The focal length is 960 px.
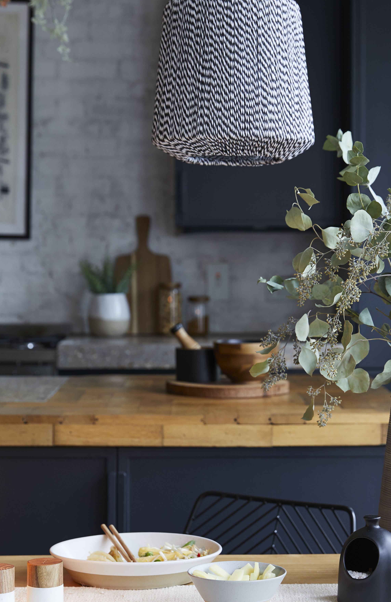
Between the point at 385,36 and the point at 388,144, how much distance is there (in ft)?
1.52

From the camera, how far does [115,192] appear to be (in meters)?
4.90

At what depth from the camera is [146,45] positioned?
4.88 metres

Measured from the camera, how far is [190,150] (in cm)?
219

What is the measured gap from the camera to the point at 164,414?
8.41 feet

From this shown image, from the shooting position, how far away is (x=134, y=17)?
16.0 feet

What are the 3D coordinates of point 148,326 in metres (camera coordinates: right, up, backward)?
(-0.23, -0.13, -4.85)

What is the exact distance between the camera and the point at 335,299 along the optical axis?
1522 mm

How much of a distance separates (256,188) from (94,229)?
95 cm

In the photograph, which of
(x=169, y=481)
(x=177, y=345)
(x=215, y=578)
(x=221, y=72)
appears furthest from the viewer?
(x=177, y=345)

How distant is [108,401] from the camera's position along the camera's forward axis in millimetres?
2767

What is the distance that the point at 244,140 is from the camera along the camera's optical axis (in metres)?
1.96

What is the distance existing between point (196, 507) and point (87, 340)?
2327 mm

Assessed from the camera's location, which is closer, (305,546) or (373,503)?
(305,546)

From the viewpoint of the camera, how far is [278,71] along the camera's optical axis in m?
1.93

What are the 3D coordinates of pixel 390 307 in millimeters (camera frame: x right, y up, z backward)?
(355, -13, -1738)

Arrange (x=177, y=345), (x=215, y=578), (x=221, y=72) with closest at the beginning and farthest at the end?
(x=215, y=578), (x=221, y=72), (x=177, y=345)

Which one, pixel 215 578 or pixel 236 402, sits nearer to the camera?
pixel 215 578

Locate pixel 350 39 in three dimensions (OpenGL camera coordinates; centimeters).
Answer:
(68, 114, -418)

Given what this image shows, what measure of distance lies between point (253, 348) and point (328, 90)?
1.92m

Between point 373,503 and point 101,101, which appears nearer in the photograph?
point 373,503

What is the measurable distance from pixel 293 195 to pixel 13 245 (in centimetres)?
149

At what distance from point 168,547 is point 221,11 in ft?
3.40
